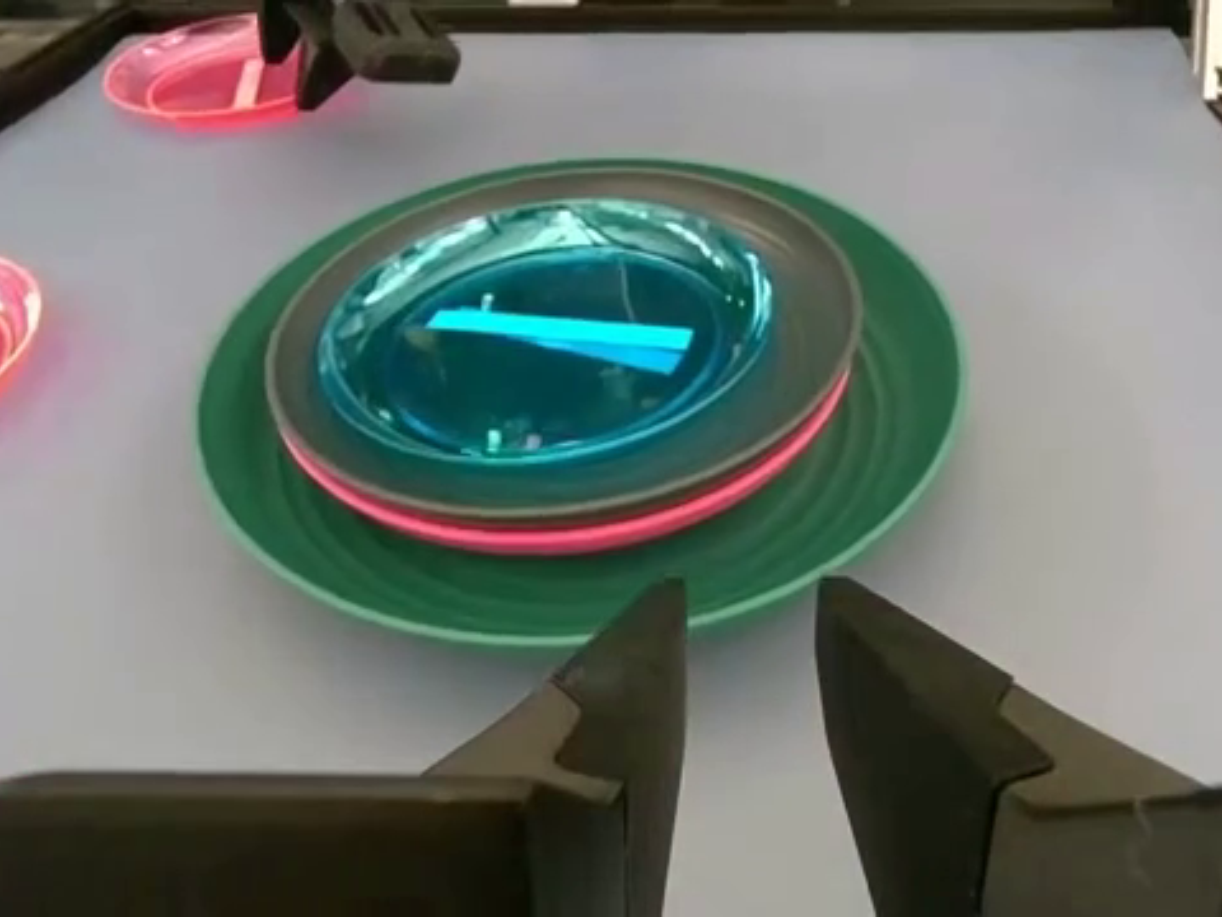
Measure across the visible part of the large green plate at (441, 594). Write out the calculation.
Real size ~ 23.3 cm
Edge pixels: (203, 454), (959, 348)
Size in the image = sqrt((959 - 203)**2 + (454 - 348)**2) = 763 px
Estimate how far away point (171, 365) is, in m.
0.322
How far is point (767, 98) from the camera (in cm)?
48.2
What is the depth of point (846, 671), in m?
0.090
